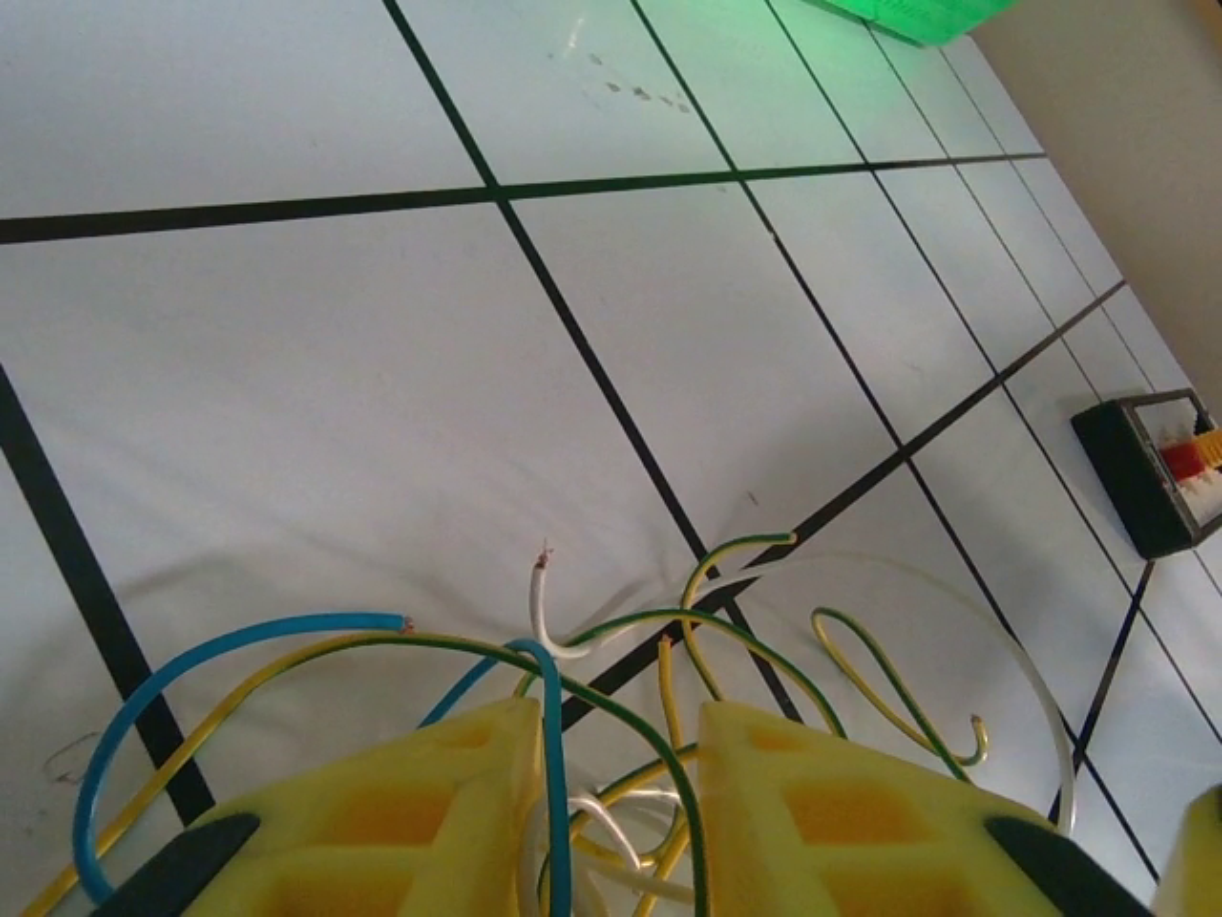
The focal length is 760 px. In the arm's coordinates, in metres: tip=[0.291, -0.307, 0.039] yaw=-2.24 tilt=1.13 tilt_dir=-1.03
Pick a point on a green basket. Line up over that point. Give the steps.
Green basket: at (948, 27)
Where the gripper would land: (497, 770)
Offset right in the picture ~ 0.220 m
Offset up in the picture ~ 0.389 m
Picture right, in the arm's axes = (cos(yaw), sin(yaw)) = (cos(-2.24), sin(-2.24)) = (-0.620, -0.784)
Picture up, in the arm's axes = (-sin(yaw), cos(yaw)) = (0.784, -0.620)
Move = offset right * picture right + offset up * picture up = 0.220 * (-0.620, -0.784) + 0.389 * (0.784, -0.620) = (0.169, -0.414) m
New position = tip + move = (0.291, -0.307) + (0.169, -0.414) = (0.460, -0.721) m
Distance to move = sqrt(0.169**2 + (-0.414)**2) = 0.447 m
Lined up already (within 0.02 m)? 0.447 >= 0.02, so no
